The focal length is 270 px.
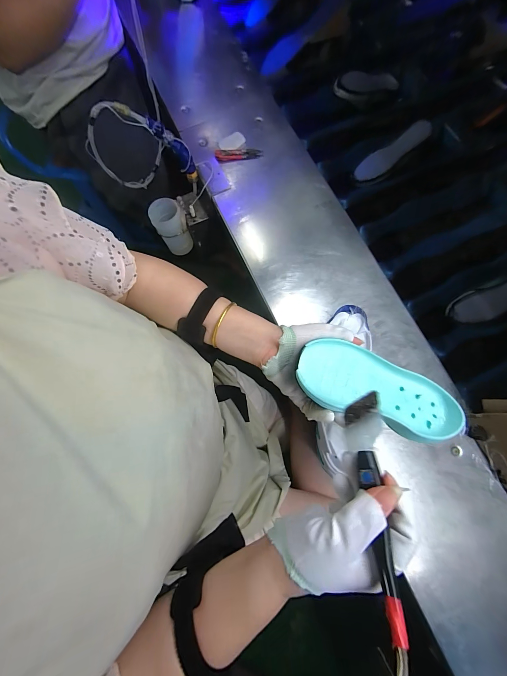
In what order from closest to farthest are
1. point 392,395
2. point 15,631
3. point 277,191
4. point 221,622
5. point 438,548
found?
point 15,631 < point 221,622 < point 392,395 < point 438,548 < point 277,191

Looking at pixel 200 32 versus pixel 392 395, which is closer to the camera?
pixel 392 395

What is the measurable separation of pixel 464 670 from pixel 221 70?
119.4cm

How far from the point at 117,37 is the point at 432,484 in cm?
125.8

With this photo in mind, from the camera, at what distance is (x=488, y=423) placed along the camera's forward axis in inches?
16.11

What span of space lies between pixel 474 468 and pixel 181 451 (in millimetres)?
481

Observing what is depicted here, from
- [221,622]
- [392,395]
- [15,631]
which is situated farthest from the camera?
[392,395]

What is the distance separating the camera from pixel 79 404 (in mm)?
167

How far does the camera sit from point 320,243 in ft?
1.763

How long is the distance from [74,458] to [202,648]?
191mm

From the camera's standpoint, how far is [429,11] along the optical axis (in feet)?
2.452

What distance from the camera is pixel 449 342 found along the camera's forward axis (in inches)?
21.19

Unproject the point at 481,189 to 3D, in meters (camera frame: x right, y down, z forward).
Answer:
(0.523, -0.341, 0.613)

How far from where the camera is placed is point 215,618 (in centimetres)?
21.6

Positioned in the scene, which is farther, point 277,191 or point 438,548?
point 277,191

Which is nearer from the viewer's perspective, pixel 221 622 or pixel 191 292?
pixel 221 622

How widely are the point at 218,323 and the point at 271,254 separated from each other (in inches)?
10.92

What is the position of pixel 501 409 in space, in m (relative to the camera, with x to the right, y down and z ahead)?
(0.371, 0.106, 0.399)

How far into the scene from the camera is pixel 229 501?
39.2cm

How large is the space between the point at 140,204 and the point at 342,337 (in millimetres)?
808

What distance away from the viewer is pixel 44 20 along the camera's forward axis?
1.698 feet

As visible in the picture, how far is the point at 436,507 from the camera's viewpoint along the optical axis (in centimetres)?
42.2

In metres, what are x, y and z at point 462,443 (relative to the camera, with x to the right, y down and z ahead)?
(0.350, 0.177, 0.447)
